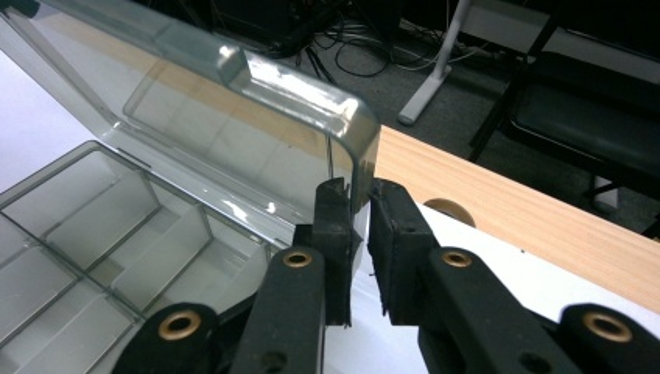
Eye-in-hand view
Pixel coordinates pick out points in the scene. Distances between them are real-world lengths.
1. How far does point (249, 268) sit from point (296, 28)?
154.7 cm
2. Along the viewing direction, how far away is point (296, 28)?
152.5 cm
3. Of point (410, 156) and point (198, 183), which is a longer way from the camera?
Point (410, 156)
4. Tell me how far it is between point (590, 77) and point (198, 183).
101.4 cm
